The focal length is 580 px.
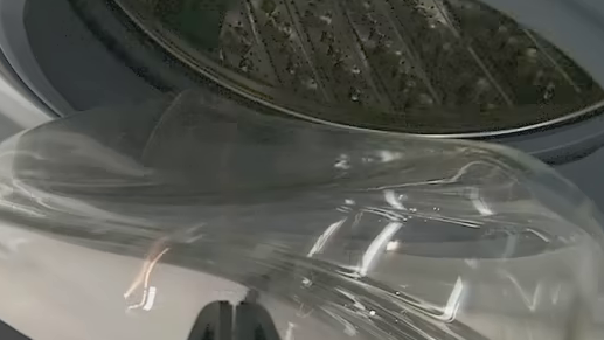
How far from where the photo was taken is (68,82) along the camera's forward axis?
11.96 inches

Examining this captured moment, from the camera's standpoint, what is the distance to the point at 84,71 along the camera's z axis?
1.044ft

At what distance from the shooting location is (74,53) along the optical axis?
311 millimetres

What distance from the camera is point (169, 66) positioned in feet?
1.257

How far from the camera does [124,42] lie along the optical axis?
0.360m

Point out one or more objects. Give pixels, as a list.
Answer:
- drum (335, 37)
